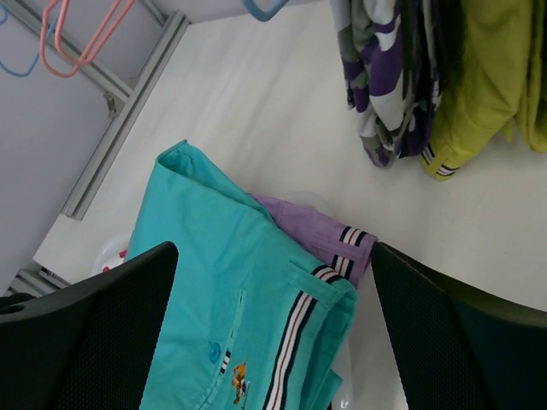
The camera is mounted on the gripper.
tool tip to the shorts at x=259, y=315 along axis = 1.8 centimeters
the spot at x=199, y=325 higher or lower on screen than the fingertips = lower
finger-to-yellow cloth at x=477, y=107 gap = 26.5 centimeters
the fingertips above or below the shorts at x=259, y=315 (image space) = above
